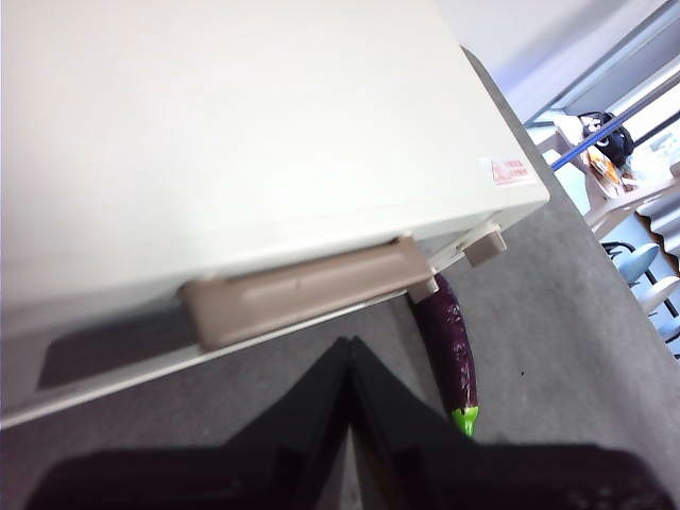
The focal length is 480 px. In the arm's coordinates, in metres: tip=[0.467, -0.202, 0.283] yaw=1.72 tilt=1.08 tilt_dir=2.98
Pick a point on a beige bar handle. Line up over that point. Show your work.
Beige bar handle: pixel (303, 290)
Spot straight below the gripper: (265, 431)
Gap right in the picture ≈ 0.015 m
Gap up in the picture ≈ 0.065 m
Picture right, in the arm's axes = (cos(yaw), sin(yaw)) = (cos(1.72), sin(1.72)) = (-0.149, 0.989)
Picture up, in the arm's axes = (-sin(yaw), cos(yaw)) = (-0.989, -0.149)
Move = gap right * picture right + gap up * picture up = 0.015 * (-0.149, 0.989) + 0.065 * (-0.989, -0.149) = (-0.067, 0.005) m
Goal = tip + move = (0.467, -0.202) + (-0.067, 0.005) = (0.400, -0.197) m
Length of the move = sqrt((-0.067)^2 + 0.005^2) = 0.067 m
Lined up before the move (within 0.02 m)? 0.067 >= 0.02, so no
